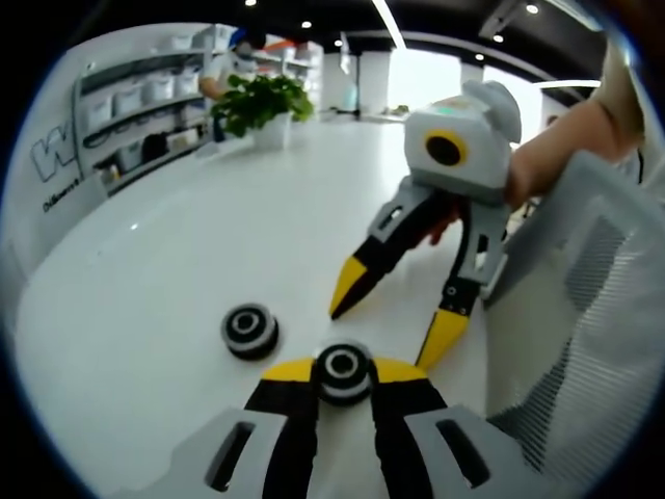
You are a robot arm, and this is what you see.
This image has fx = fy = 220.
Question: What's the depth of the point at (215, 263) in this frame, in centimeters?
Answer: 22.3 cm.

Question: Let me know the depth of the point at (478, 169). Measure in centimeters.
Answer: 10.7 cm.

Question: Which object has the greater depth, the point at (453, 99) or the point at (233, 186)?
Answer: The point at (233, 186).

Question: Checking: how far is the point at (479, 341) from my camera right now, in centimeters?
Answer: 14.7 cm.

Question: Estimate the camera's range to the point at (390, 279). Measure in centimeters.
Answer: 20.7 cm.

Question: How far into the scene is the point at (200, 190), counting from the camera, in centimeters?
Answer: 41.6 cm.

